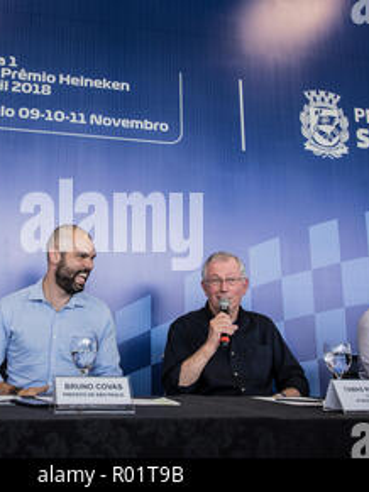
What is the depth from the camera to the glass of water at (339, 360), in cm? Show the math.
Edge pixels: (339, 343), (338, 378)
Actual size parallel to the image plane ≈ 9.6 cm
Apparent size = √((339 − 338)² + (378 − 343)²) = 35 px
Focal length ≈ 550 px
Depth = focal length × actual size / apparent size = 550 × 9.6 / 35 = 150.9 cm
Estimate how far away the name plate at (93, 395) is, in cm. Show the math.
Edge pixels: (52, 395), (132, 395)
Actual size parallel to the image plane ≈ 17.1 cm
Apparent size = 132 − 52 = 80 px
Depth = focal length × actual size / apparent size = 550 × 17.1 / 80 = 117.6 cm
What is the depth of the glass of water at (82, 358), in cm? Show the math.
Edge pixels: (83, 336), (83, 375)
Actual size parallel to the image plane ≈ 9.9 cm
Apparent size = 375 − 336 = 39 px
Depth = focal length × actual size / apparent size = 550 × 9.9 / 39 = 139.6 cm
